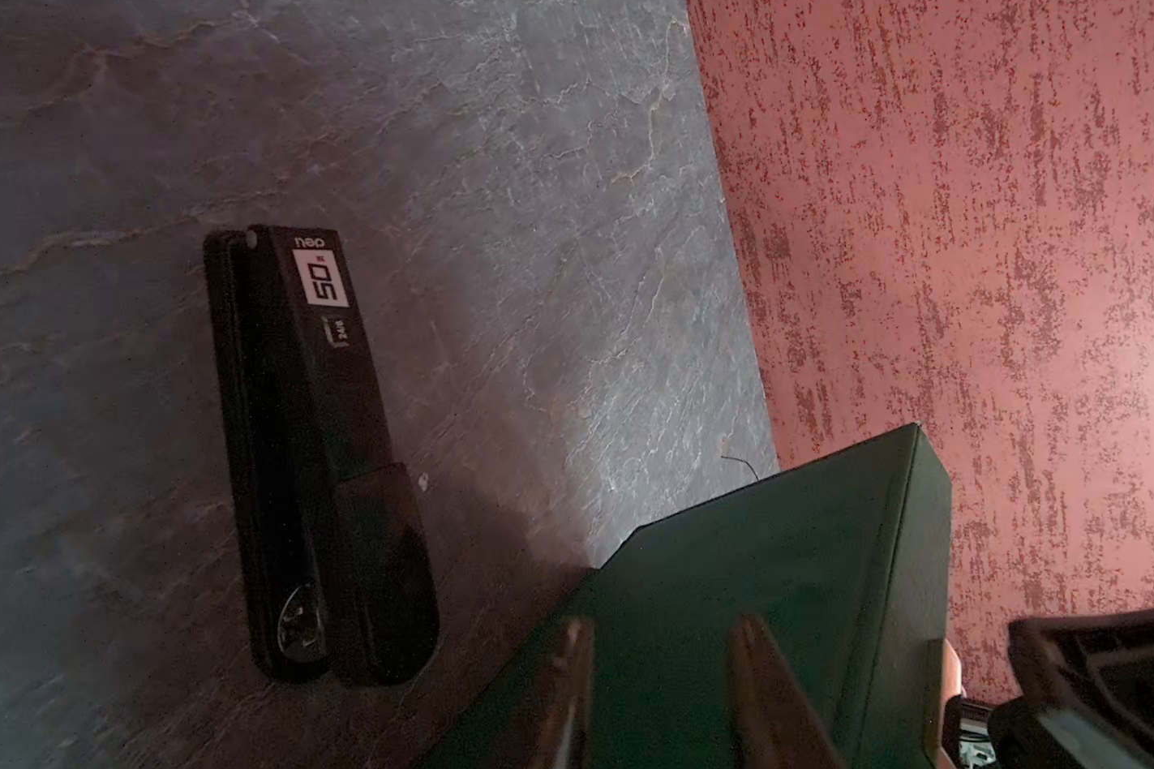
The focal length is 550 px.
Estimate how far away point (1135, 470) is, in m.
0.593
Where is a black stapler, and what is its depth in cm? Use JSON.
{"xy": [336, 569], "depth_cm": 17.1}
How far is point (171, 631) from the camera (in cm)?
17.2
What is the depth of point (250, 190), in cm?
20.1
